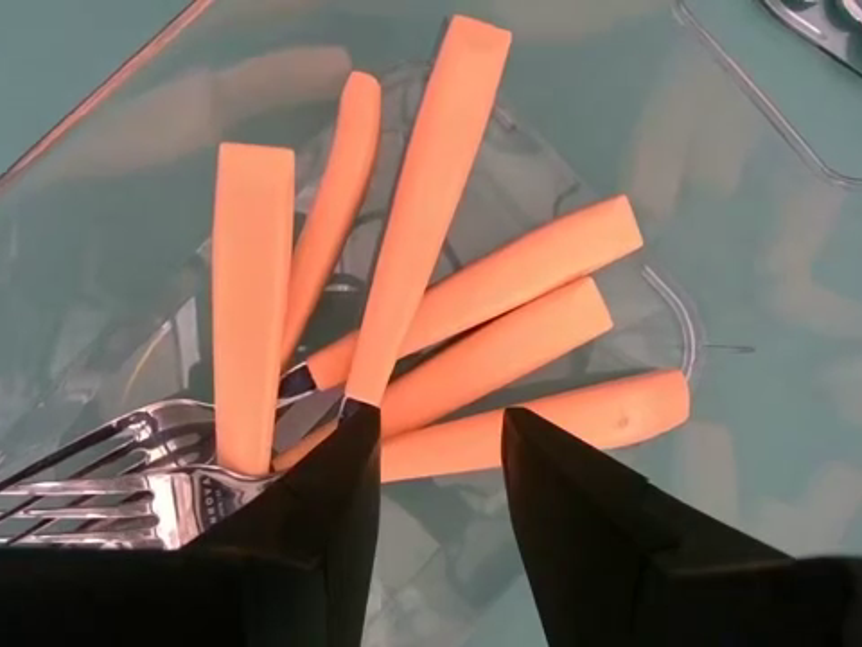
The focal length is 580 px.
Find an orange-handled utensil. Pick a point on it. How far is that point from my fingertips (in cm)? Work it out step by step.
Where the fingertips would meet: at (440, 431), depth ≈ 11.0 cm
Orange-handled utensil: at (255, 168), depth ≈ 13.4 cm
Forward = object depth - fingertip depth = 13.4 - 11.0 = 2.4 cm
Right of the fingertips ≈ -4.0 cm
Down from the fingertips ≈ -5.7 cm
Straight-line distance = sqrt(forward^2 + right^2 + down^2) = sqrt(2.4^2 + (-4.0)^2 + (-5.7)^2) = 7.4 cm
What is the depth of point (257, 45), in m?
0.18
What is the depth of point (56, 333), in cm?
17.7
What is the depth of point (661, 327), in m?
0.20
